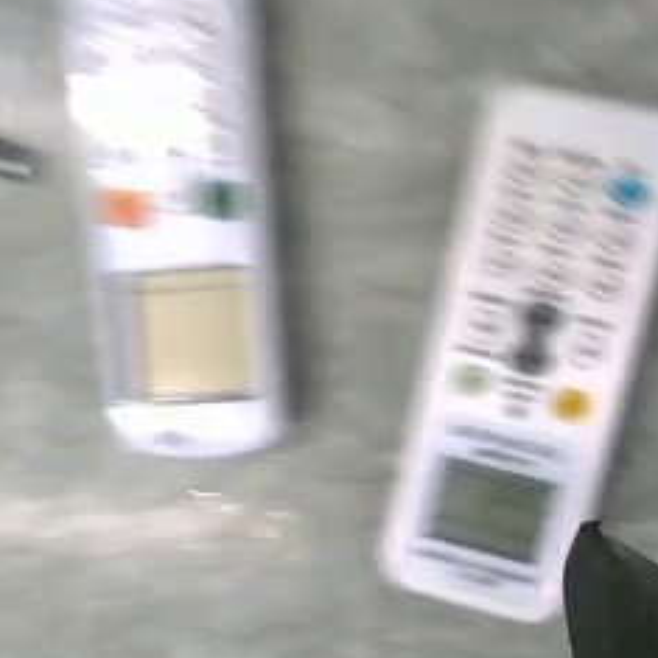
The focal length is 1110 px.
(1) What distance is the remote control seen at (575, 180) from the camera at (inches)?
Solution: 10.3 in
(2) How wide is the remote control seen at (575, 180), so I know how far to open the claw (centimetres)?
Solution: 5.0 cm
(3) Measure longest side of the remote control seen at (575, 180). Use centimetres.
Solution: 13.0 cm
